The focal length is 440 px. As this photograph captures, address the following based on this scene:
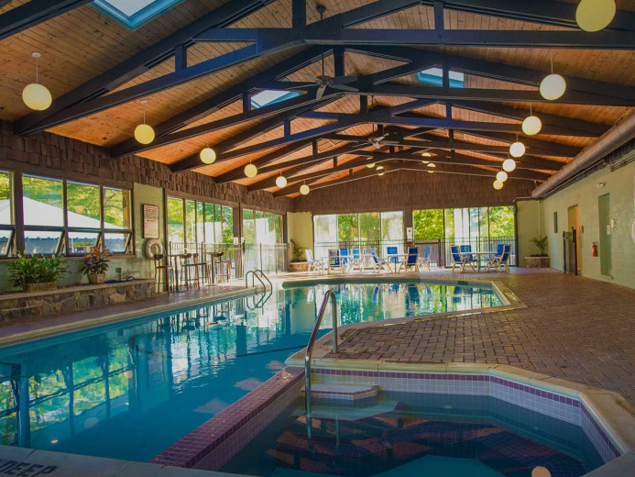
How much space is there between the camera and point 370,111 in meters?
9.03

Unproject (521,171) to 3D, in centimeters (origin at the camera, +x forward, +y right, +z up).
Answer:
(1388, 642, 211)

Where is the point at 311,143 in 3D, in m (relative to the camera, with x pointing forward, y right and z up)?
(12.38, -0.18, 2.65)

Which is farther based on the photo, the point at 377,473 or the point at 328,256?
the point at 328,256

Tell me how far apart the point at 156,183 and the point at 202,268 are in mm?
2737

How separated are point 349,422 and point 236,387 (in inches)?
42.3

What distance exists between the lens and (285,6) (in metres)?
5.98

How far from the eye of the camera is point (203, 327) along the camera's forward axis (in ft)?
20.4

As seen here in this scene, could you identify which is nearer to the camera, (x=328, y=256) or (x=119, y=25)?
(x=119, y=25)

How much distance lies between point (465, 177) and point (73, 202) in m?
12.4

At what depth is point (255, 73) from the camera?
7729mm

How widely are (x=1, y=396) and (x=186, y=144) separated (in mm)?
7543

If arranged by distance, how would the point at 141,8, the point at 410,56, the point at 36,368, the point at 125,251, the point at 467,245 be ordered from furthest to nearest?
the point at 467,245 → the point at 125,251 → the point at 410,56 → the point at 141,8 → the point at 36,368

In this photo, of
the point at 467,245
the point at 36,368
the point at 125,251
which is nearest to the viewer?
the point at 36,368

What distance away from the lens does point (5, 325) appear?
591cm

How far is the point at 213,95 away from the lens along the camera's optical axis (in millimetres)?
8042

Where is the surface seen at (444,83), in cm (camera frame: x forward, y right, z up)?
(673, 194, 236)

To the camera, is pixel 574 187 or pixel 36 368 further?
pixel 574 187

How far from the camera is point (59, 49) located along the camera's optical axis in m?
5.62

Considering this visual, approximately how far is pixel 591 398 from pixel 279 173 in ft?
42.0

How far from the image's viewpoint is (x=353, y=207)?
669 inches

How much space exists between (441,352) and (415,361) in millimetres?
430

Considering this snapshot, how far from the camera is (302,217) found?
17722mm
